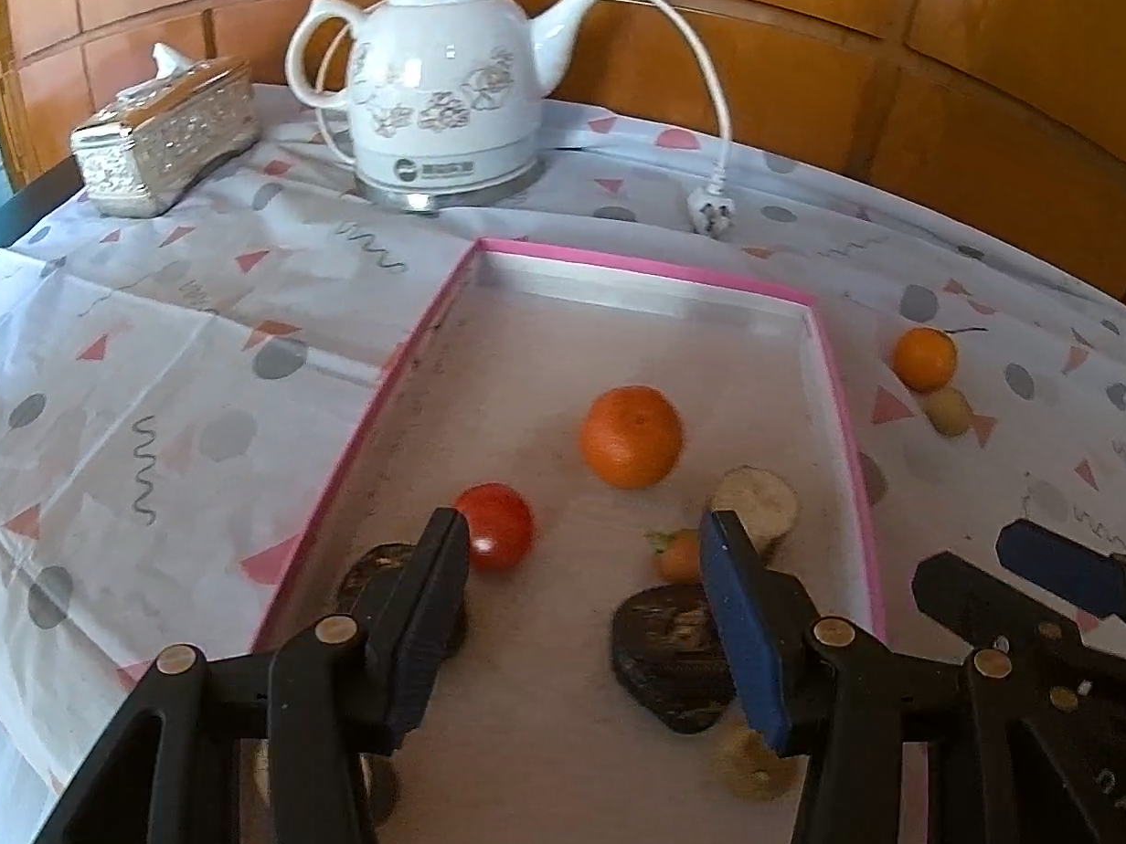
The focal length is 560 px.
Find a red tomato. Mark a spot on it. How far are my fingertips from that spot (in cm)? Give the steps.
Where the fingertips would meet: pixel (579, 518), depth ≈ 13.1 cm
Red tomato: pixel (497, 517), depth ≈ 17.9 cm
Ahead = object depth − fingertip depth = 17.9 − 13.1 = 4.8 cm
Right of the fingertips ≈ -2.7 cm
Down from the fingertips ≈ 1.3 cm
Total distance = √(ahead² + right² + down²) = √(4.8² + (-2.7)² + 1.3²) = 5.7 cm
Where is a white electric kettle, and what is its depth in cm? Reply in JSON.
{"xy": [451, 71], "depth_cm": 31.4}
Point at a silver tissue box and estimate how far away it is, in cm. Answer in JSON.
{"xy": [167, 130], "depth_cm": 34.7}
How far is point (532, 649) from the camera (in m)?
0.165
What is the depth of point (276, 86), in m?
0.525
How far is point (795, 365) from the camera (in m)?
0.278
